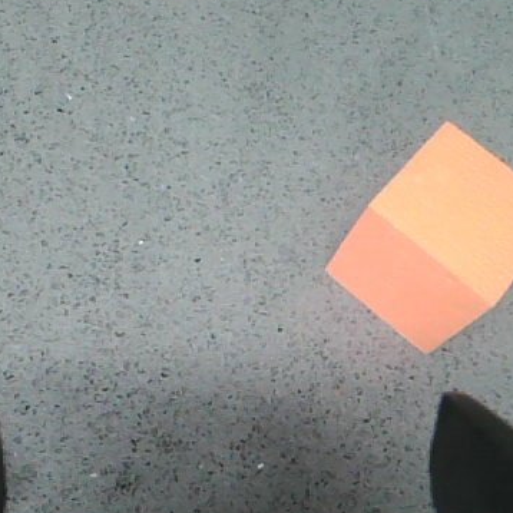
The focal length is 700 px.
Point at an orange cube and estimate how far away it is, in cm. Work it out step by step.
Pixel: (444, 240)
Endpoints: (382, 318), (504, 162)
Size in the image = sqrt((504 - 382)**2 + (318 - 162)**2) = 198 px
Actual size ~ 8.3 cm
Depth = focal length * actual size / size in the image = 700 * 8.3 / 198 = 29.3 cm
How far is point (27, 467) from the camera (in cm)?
27.1
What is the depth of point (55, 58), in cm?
35.3
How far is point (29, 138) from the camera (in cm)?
33.2
